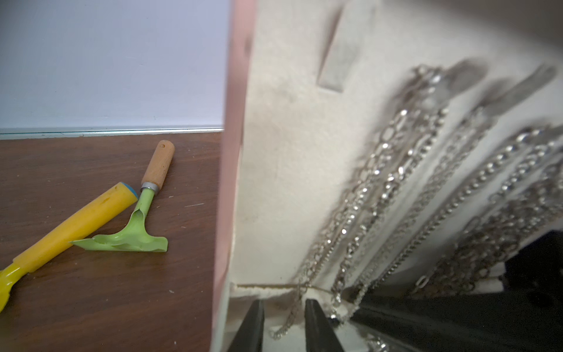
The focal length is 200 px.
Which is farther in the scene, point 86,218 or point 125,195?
point 125,195

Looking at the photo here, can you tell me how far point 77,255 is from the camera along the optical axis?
7.76 inches

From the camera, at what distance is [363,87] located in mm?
53

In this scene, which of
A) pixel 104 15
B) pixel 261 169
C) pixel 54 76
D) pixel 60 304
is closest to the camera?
pixel 261 169

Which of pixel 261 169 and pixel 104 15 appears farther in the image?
pixel 104 15

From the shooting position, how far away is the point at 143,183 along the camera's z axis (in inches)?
10.07

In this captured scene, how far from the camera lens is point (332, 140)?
0.061 metres

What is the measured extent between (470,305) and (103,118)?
0.474 meters

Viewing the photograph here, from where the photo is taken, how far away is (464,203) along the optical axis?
0.079m

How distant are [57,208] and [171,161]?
13.3 cm

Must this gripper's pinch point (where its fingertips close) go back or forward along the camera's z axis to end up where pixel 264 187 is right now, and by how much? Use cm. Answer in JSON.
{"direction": "back", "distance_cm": 2.8}

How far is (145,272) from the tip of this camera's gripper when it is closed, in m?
0.178

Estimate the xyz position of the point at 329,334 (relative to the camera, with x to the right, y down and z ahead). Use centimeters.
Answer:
(1.6, 4.8, 6.8)

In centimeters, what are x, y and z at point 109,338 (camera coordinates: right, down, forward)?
(-14.4, 11.8, 16.4)

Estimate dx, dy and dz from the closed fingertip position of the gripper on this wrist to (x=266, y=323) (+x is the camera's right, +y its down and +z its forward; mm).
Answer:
(-8, 18, 10)

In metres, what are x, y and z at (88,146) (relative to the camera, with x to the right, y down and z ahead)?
(-0.285, -0.057, 0.291)

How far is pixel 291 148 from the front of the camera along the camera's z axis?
0.200ft

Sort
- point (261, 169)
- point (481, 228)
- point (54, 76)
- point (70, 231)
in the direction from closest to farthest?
point (261, 169), point (481, 228), point (70, 231), point (54, 76)

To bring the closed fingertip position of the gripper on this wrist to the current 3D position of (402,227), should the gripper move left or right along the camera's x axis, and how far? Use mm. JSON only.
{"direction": "right", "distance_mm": 50}

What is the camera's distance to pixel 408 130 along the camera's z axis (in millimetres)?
61

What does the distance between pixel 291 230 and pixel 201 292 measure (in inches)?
6.76

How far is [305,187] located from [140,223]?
236 millimetres

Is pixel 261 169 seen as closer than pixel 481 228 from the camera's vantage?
Yes

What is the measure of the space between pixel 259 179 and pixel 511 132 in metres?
0.086

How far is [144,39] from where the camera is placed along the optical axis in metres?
0.285

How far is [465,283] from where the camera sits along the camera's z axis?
0.321 feet

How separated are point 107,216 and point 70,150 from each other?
0.150 meters
